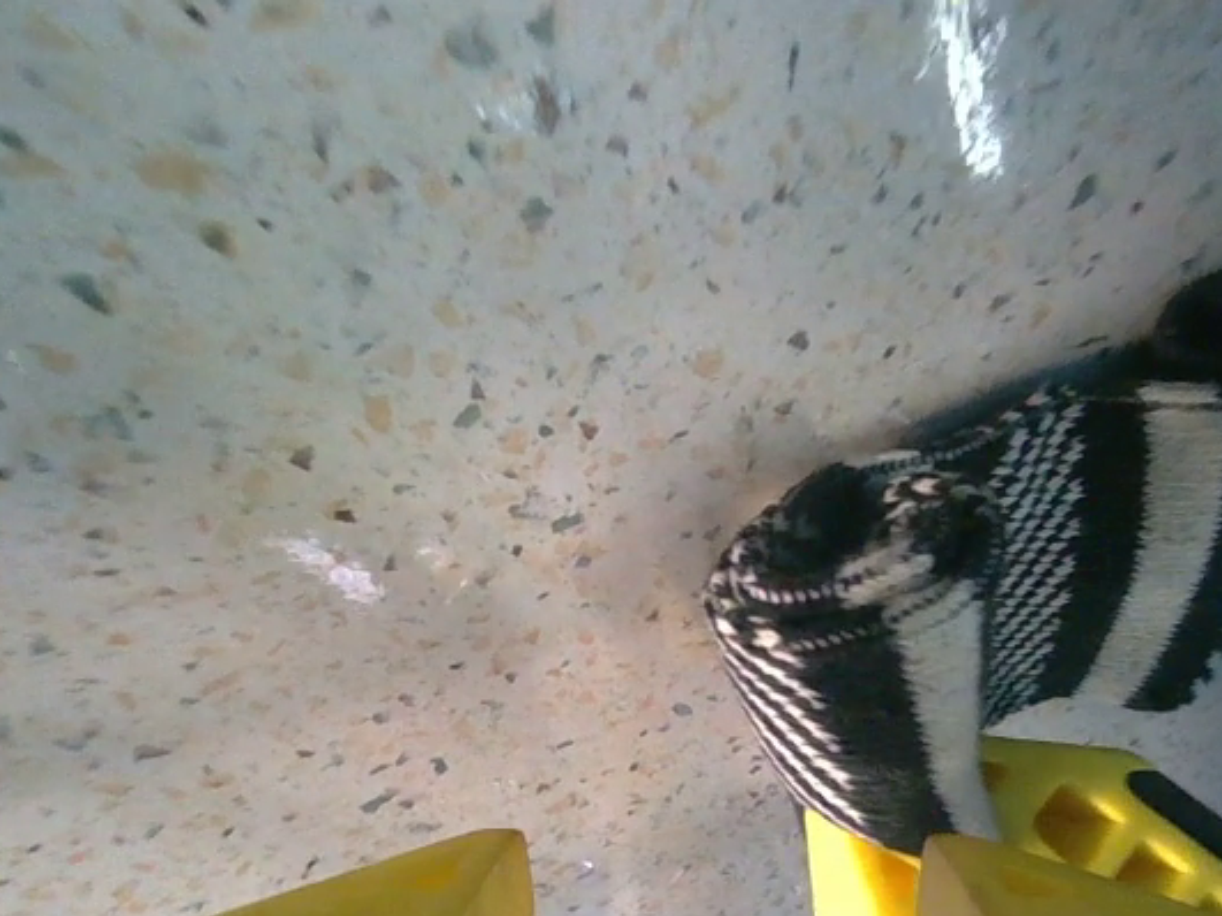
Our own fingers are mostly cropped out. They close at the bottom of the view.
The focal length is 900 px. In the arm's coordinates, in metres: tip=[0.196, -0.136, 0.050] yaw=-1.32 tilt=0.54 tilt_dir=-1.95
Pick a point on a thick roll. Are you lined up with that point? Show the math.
Thick roll: at (861, 624)
Where the gripper would land: (589, 607)
Error right in the picture ~ 0.022 m
Error up in the picture ~ 0.017 m
Picture right, in the arm's axes = (cos(yaw), sin(yaw)) = (cos(-1.32), sin(-1.32)) = (0.248, -0.969)
Picture up, in the arm's axes = (-sin(yaw), cos(yaw)) = (0.969, 0.248)
Move = error right * picture right + error up * picture up = 0.022 * (0.248, -0.969) + 0.017 * (0.969, 0.248) = (0.022, -0.017) m
New position = tip + move = (0.196, -0.136) + (0.022, -0.017) = (0.218, -0.153) m
Length of the move = sqrt(0.022**2 + (-0.017)**2) = 0.028 m
Lined up (within 0.02 m)? 0.028 >= 0.02, so no
